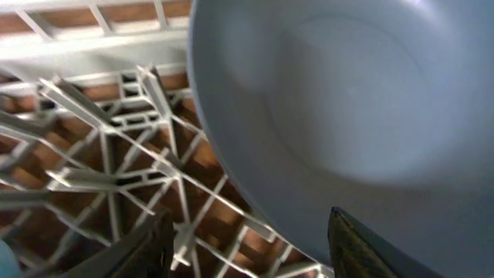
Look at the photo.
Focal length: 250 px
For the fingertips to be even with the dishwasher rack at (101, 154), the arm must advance 113 mm.
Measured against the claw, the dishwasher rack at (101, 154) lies left.
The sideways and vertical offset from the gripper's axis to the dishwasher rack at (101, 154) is 122 mm to the left and 29 mm down.
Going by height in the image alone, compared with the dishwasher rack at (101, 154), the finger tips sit lower.
